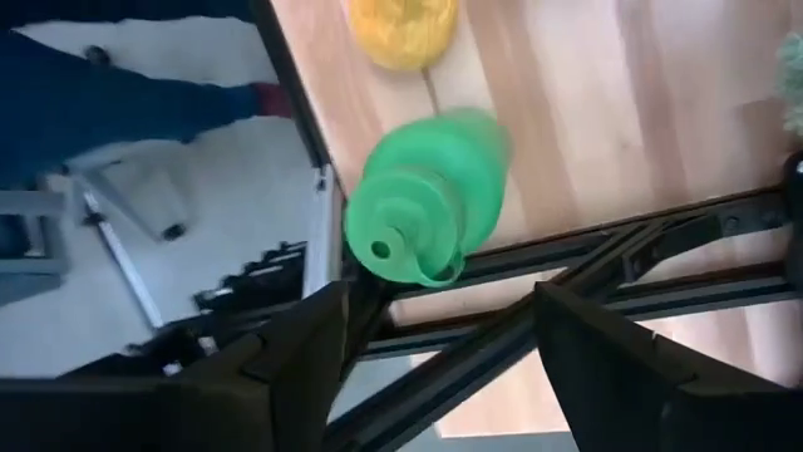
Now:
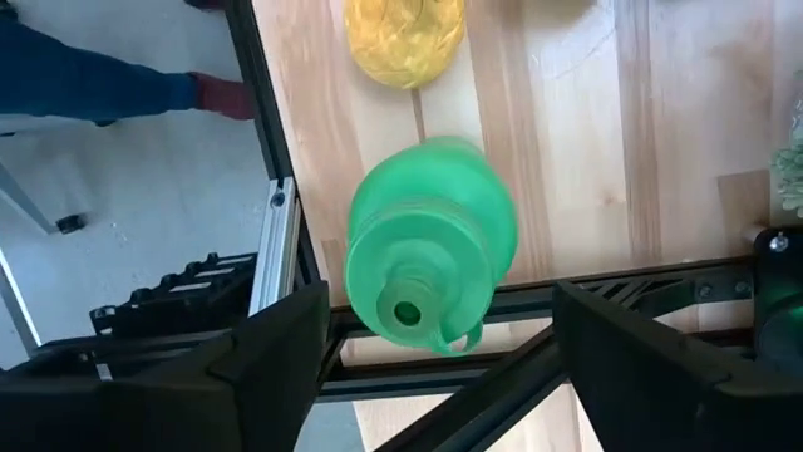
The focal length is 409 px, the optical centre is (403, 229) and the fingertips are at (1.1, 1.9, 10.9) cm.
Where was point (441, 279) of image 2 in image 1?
[414, 226]
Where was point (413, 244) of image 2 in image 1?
[392, 201]
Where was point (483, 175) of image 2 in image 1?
[467, 139]
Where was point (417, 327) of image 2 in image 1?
[388, 259]
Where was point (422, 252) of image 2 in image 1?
[399, 207]
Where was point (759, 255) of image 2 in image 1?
[788, 182]
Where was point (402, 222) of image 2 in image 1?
[382, 187]
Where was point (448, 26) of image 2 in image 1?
[438, 10]
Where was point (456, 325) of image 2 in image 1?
[434, 262]
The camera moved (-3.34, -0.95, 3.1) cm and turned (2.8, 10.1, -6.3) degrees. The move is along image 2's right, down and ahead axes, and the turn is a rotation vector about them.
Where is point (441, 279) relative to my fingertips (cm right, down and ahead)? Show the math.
In image 1: (414, 226)
Lens distortion: small
With the camera's turn undone = (414, 226) rotated by (-2.8, -10.1, 6.3) degrees = (341, 243)
Parallax in x = 341 - 441 = -100 px
Pixels from centre = 341 - 403 = -62 px
Depth = (focal length * move right - pixels from centre * move ahead) / parallax = (409 * (-3.34) - (-62) * 3.1) / (-100) = (-1366.06 - (-192.2)) / (-100) = -1173.86 / (-100) = 11.7 cm
Right of the camera = (x - centre x) * depth / focal length = (441 - 403) * 11.7 / 409 = 1.1 cm
Down from the camera = (y - centre y) * depth / focal length = (279 - 229) * 11.7 / 409 = 1.4 cm
Offset = (right, down, depth) - fingertips = (1.1, 1.4, 11.7) - (1.1, 1.9, 10.9) = (0.0, -0.5, 0.8) cm
Is that point where the fingertips would close? maybe
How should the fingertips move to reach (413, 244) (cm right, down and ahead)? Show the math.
In image 1: (392, 201)
Lens distortion: small
With the camera's turn undone = (392, 201) rotated by (-2.8, -10.1, 6.3) degrees = (321, 216)
Parallax in x = 321 - 413 = -92 px
Pixels from centre = 321 - 403 = -82 px
Depth = (focal length * move right - pixels from centre * move ahead) / parallax = (409 * (-3.34) - (-82) * 3.1) / (-92) = (-1366.06 - (-254.2)) / (-92) = -1111.86 / (-92) = 12.1 cm
Right of the camera = (x - centre x) * depth / focal length = (413 - 403) * 12.1 / 409 = 0.3 cm
Down from the camera = (y - centre y) * depth / focal length = (244 - 229) * 12.1 / 409 = 0.4 cm
Offset = (right, down, depth) - fingertips = (0.3, 0.4, 12.1) - (1.1, 1.9, 10.9) = (-0.8, -1.5, 1.2) cm
Is that point where the fingertips would close? no
